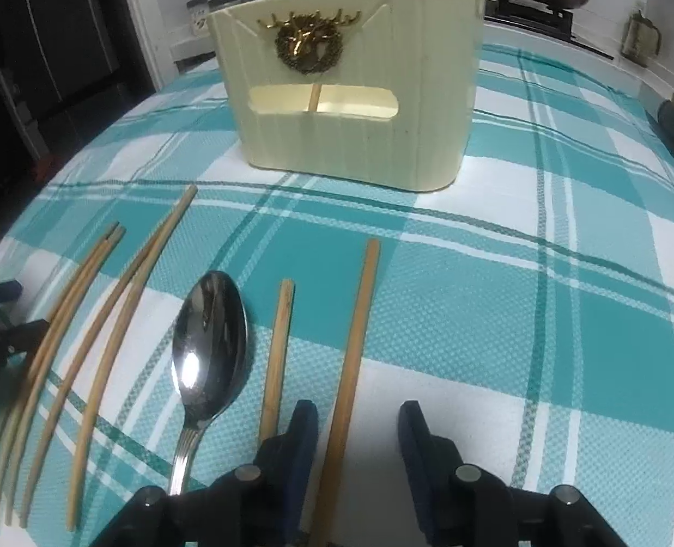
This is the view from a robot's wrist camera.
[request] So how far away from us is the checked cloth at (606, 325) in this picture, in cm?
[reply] ~13 centimetres.
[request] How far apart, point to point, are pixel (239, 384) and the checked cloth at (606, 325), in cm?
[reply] ~18 centimetres.
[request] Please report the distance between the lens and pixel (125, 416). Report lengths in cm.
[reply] ~13 centimetres.
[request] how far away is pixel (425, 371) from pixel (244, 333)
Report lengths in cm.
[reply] ~8 centimetres.
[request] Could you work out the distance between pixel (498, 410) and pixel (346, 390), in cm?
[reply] ~6 centimetres.
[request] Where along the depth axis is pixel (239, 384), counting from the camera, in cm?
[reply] ~13 centimetres.
